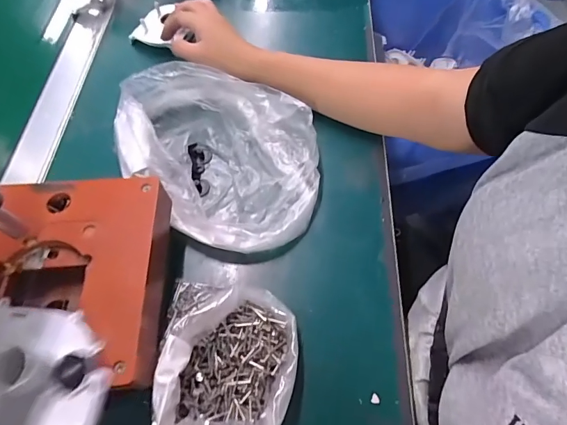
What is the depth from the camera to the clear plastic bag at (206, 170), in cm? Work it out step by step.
Edges: (117, 157), (319, 157)
Physical size across the view ≈ 20.0 cm
Size in the image = 319 - 117 = 202 px
Focal length ≈ 410 px
Distance = focal length · physical size / size in the image = 410 · 20.0 / 202 = 40.6 cm
